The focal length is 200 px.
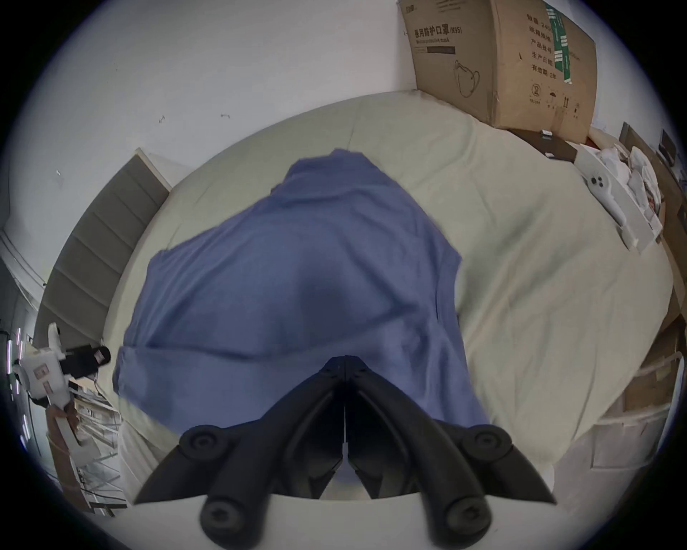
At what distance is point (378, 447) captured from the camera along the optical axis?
0.06m

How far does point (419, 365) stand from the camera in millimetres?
153

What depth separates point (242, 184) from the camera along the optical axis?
43.9 cm

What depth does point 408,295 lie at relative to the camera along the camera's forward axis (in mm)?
191

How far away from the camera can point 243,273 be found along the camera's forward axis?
0.27 metres

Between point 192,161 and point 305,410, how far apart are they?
134.9 cm

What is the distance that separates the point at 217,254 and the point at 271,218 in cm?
11.5

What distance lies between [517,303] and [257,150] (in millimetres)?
781

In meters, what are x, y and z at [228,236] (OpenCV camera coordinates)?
(-0.205, -0.069, 0.321)

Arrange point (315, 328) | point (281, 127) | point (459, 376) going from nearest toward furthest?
point (459, 376) → point (315, 328) → point (281, 127)

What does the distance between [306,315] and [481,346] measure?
6.86 inches

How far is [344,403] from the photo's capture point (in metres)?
0.09

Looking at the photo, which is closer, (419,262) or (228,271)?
(419,262)

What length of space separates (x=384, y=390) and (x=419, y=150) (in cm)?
39.5

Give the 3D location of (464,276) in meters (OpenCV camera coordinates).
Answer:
(0.125, 0.002, 0.185)

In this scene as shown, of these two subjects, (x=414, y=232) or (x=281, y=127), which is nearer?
(x=414, y=232)

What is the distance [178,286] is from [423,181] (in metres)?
0.46

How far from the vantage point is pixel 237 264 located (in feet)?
0.92

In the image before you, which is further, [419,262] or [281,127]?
[281,127]

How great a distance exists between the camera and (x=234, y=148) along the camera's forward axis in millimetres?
734

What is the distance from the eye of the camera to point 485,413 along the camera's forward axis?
0.384ft

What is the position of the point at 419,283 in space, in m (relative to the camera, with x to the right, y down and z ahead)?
(0.076, 0.008, 0.195)

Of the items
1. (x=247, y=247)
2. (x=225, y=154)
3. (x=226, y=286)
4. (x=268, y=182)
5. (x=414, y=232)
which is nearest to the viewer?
(x=414, y=232)
